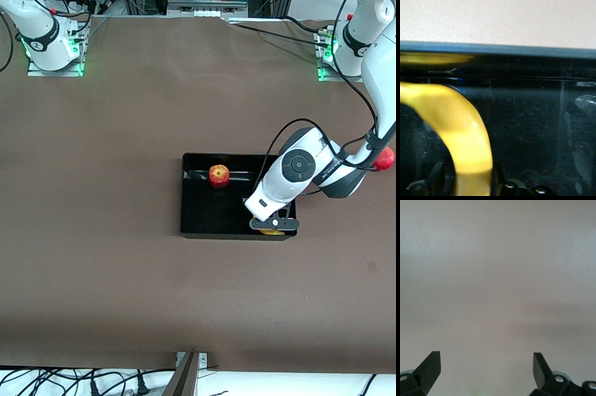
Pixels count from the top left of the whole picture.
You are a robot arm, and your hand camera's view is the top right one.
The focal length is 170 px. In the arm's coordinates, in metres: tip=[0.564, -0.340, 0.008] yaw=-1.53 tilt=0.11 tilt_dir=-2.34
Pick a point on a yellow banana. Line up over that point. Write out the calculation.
Yellow banana: pixel (461, 136)
Spot straight below the gripper: (469, 171)
Offset right in the image ≈ -0.005 m
Offset up in the image ≈ 0.043 m
Image right, in the arm's axes = (cos(yaw), sin(yaw)) = (cos(-1.53), sin(-1.53)) = (0.041, -0.999)
Image up, in the arm's axes = (-sin(yaw), cos(yaw)) = (0.999, 0.041)
Move = offset right × image right + offset up × image up = -0.005 × (0.041, -0.999) + 0.043 × (0.999, 0.041) = (0.043, 0.007) m
Target = tip + move = (0.564, -0.340) + (0.043, 0.007) = (0.607, -0.333) m
Distance to move = √(0.043² + 0.007²) = 0.044 m
Lined up before moving (within 0.02 m)? 0.044 ≥ 0.02, so no
